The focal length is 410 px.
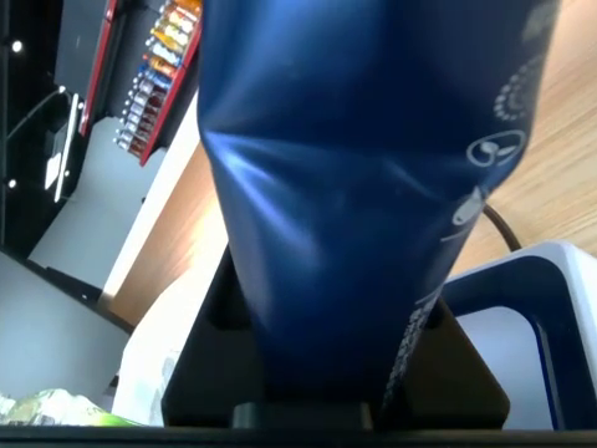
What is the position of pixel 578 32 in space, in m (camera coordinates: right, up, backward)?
(0.168, 0.114, -0.252)

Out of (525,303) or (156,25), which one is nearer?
(525,303)

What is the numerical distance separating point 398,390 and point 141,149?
228.2cm

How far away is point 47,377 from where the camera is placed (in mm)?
678

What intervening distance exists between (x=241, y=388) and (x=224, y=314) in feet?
0.060

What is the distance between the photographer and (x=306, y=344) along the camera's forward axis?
6.2cm

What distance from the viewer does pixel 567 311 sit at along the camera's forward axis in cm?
10.9

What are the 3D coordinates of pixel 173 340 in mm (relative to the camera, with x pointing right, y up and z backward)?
(-130, -121, -423)

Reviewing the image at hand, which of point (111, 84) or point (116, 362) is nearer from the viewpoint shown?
point (116, 362)

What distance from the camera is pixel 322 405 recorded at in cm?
6.9

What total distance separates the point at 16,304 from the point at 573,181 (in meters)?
0.677

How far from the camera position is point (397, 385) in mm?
71

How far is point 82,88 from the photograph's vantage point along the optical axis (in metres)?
2.194

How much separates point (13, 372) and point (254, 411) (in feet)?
2.659

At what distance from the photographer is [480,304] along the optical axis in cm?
13.0

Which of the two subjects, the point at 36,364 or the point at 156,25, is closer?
the point at 36,364

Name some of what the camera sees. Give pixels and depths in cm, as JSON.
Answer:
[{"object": "scanner", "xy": [564, 336], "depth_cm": 10.8}, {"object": "blue tube", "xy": [365, 187], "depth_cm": 4.8}]

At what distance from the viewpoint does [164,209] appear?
0.455m
